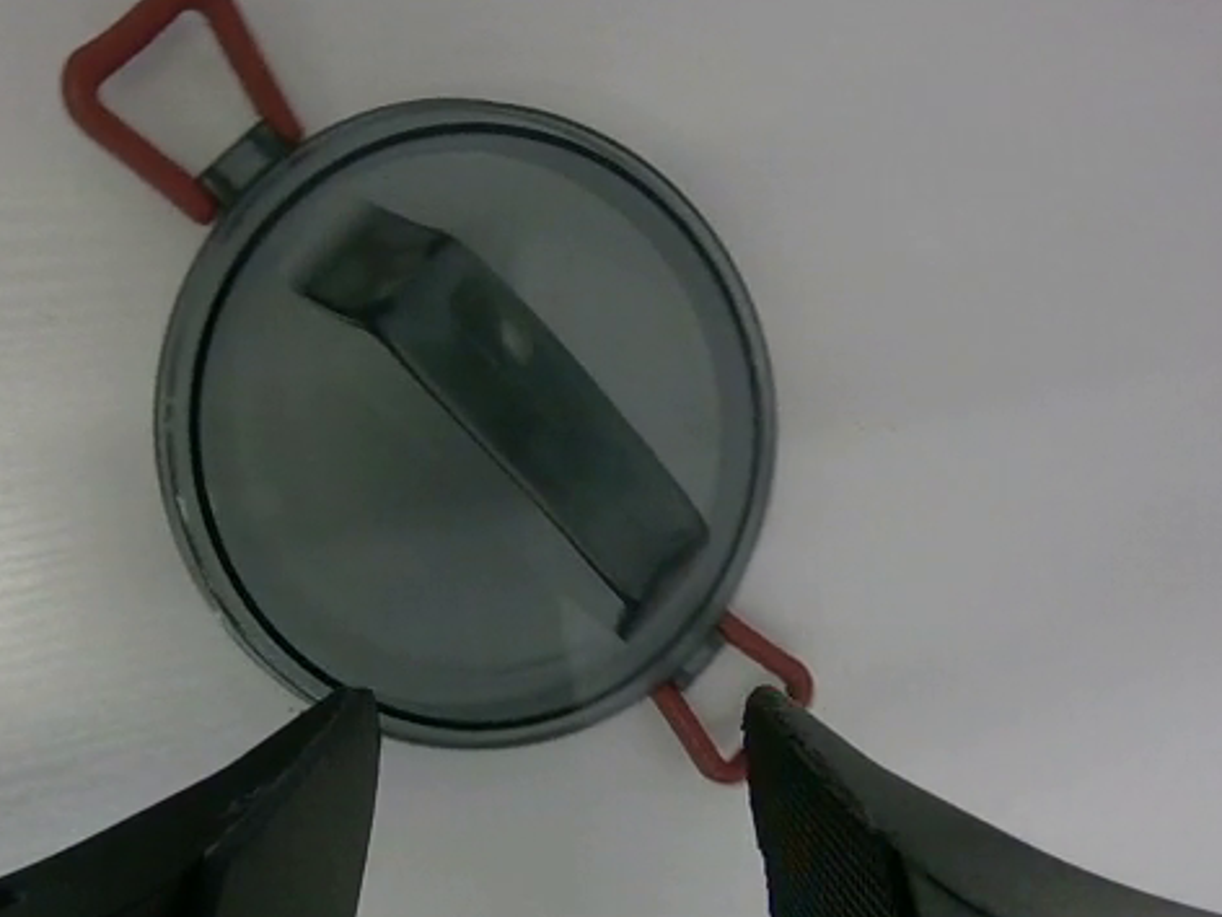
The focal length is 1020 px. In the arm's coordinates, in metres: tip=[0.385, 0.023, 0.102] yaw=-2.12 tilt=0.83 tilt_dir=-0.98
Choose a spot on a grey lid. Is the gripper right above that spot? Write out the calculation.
Grey lid: at (467, 413)
Where the gripper would land: (404, 626)
Gap right in the picture ~ 0.004 m
Gap up in the picture ~ 0.046 m
Picture right, in the arm's axes = (cos(yaw), sin(yaw)) = (cos(-2.12), sin(-2.12)) = (-0.522, -0.853)
Picture up, in the arm's axes = (-sin(yaw), cos(yaw)) = (0.853, -0.522)
Move = gap right * picture right + gap up * picture up = 0.004 * (-0.522, -0.853) + 0.046 * (0.853, -0.522) = (0.037, -0.027) m
Goal = tip + move = (0.385, 0.023) + (0.037, -0.027) = (0.422, -0.004) m
Distance to move = sqrt(0.037**2 + (-0.027)**2) = 0.046 m
Lined up (within 0.02 m)? 0.046 >= 0.02, so no
